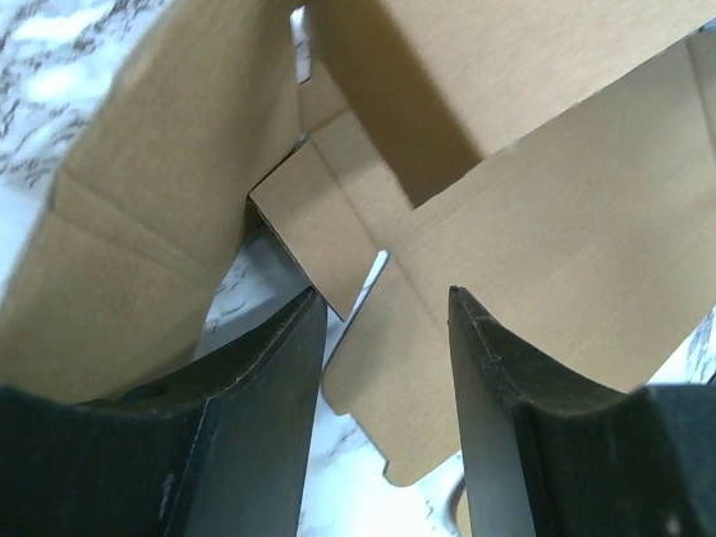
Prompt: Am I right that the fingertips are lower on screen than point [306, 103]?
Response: yes

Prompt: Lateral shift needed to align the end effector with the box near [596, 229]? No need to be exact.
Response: right 9cm

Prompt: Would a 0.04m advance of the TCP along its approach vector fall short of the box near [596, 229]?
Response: yes

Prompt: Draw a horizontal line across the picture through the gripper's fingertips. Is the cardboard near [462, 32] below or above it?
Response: above

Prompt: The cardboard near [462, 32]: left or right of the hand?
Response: right

